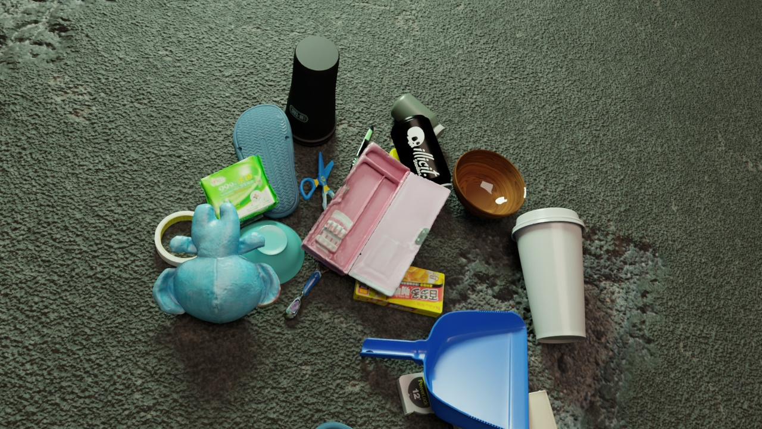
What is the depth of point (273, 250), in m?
0.87
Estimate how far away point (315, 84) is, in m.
0.92
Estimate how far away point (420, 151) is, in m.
0.99
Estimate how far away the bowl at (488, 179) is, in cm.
105.5
